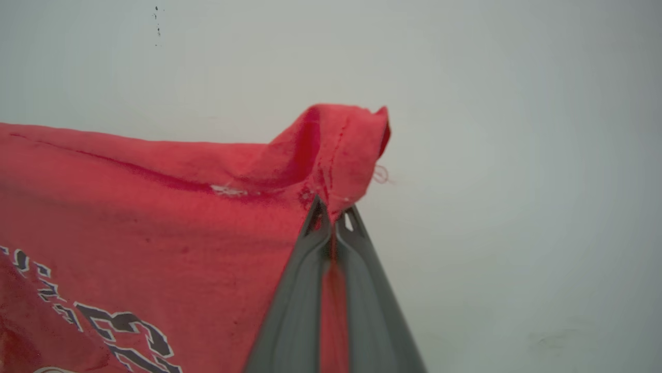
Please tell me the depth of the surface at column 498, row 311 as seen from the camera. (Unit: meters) Close to 0.400 meters.
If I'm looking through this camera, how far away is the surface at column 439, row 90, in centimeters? It's roughly 31.3 centimeters from the lens.
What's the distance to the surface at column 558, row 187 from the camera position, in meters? It's about 0.329 meters away.
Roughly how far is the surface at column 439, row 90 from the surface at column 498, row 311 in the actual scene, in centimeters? Around 36.1 centimeters.
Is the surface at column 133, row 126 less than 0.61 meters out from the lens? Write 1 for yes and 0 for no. 1
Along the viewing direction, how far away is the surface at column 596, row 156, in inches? The surface at column 596, row 156 sits about 12.1 inches away.
